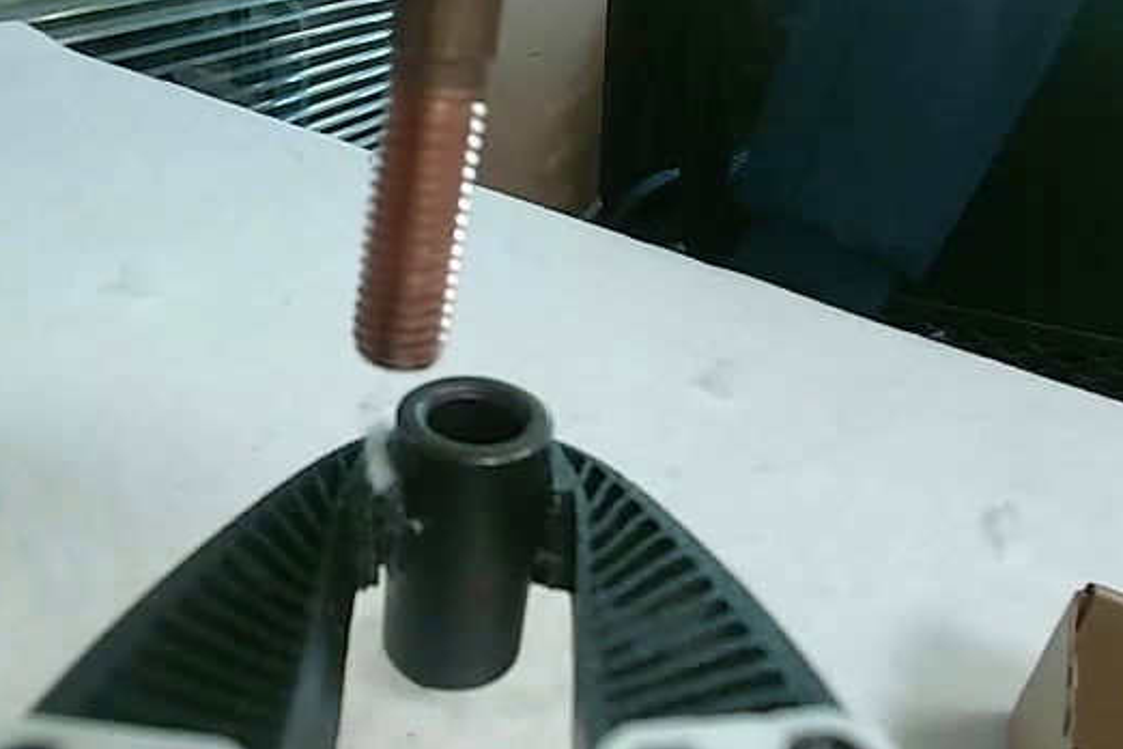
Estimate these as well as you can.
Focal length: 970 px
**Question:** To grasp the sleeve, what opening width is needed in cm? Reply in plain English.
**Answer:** Approximately 2.1 cm.

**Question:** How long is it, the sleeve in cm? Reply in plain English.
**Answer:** It's about 4.2 cm long.

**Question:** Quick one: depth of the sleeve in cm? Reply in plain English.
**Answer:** 12.4 cm.

